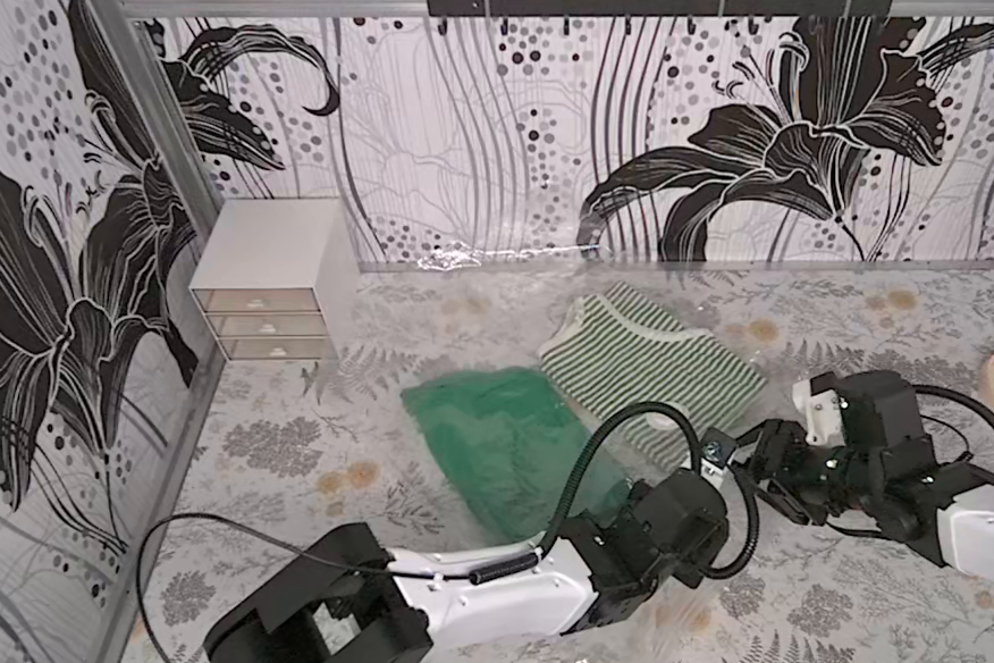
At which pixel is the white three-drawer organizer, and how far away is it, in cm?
(274, 278), 102.5 cm
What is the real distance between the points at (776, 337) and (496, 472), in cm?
43.8
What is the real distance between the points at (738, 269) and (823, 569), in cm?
47.5
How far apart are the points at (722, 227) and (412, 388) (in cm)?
50.7
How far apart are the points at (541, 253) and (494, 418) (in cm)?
30.4
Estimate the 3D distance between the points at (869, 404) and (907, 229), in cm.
62.2
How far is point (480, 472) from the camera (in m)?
0.994
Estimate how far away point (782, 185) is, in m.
1.161
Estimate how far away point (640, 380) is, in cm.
110.1
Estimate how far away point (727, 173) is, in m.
1.144
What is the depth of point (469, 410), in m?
1.035
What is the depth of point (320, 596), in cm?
52.3
